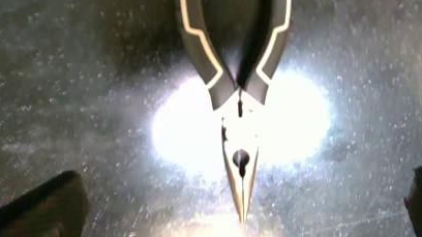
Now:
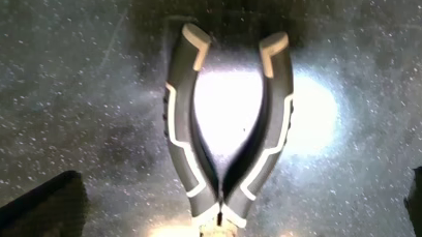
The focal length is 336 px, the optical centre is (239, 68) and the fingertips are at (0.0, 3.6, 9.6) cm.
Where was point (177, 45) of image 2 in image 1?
out of view
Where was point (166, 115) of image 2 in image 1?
[178, 5]
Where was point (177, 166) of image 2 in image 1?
[193, 57]
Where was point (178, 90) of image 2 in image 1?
out of view
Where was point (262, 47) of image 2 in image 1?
out of view
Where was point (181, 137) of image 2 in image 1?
[195, 24]
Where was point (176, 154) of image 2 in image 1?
[192, 44]
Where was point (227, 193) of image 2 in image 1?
[244, 79]
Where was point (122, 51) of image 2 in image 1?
out of view
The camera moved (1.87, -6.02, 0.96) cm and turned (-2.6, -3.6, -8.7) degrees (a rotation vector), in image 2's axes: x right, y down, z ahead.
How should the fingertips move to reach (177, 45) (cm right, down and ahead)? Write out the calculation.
In image 1: out of view, so can't triangulate
Estimated depth ≈ 14.1 cm
Right of the camera = (x − centre x) × depth / focal length = (177 − 239) × 14.1 / 336 = -2.6 cm
Down from the camera = (y − centre y) × depth / focal length = (45 − 68) × 14.1 / 336 = -1.0 cm
From the fingertips = (right, down, depth) − fingertips = (-2.6, -1.0, 14.1) − (0.0, 3.6, 9.6) = (-2.6, -4.6, 4.5) cm
Is that point where the fingertips would close? no
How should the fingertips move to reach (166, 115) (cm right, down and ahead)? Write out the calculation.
In image 1: (178, 5)
Lens distortion: small
With the camera's turn undone = (178, 5) rotated by (2.6, 3.6, 8.7) degrees = (210, -17)
Parallax in y = -17 − 115 = -132 px
Pixels from centre = -17 − 68 = -85 px
Depth = (focal length × move down − pixels from centre × move ahead) / parallax = (336 × (-6.02) − (-85) × 0.96) / (-132) = (-2022.72 − (-81.6)) / (-132) = -1941.12 / (-132) = 14.7 cm
Right of the camera = (x − centre x) × depth / focal length = (166 − 239) × 14.7 / 336 = -3.2 cm
Down from the camera = (y − centre y) × depth / focal length = (115 − 68) × 14.7 / 336 = 2.1 cm
From the fingertips = (right, down, depth) − fingertips = (-3.2, 2.1, 14.7) − (0.0, 3.6, 9.6) = (-3.2, -1.5, 5.1) cm
Is that point where the fingertips would close? no
